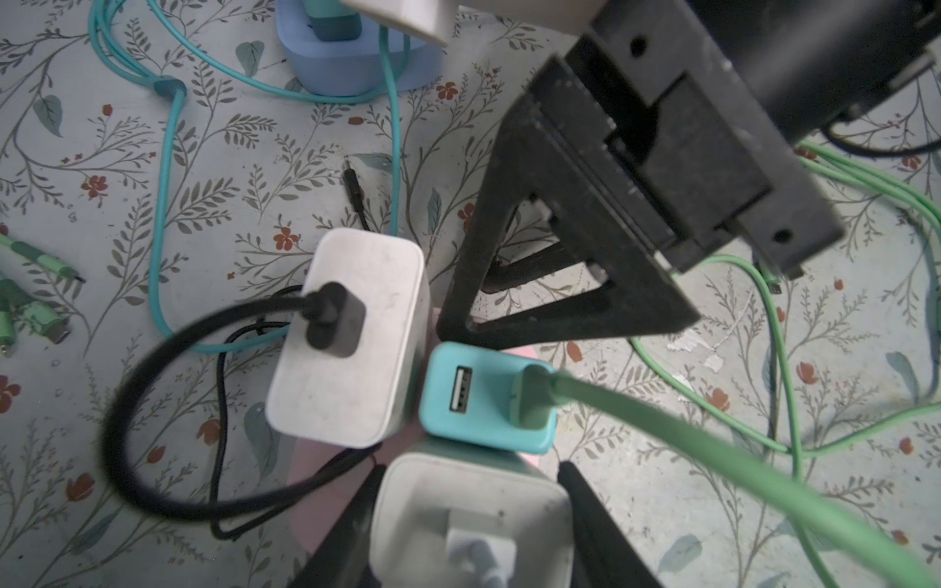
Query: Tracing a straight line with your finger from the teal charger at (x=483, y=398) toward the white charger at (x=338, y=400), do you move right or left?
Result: left
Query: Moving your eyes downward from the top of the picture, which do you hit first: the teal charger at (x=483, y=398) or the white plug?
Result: the teal charger
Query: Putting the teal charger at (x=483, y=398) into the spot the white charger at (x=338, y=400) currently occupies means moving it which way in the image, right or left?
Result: left
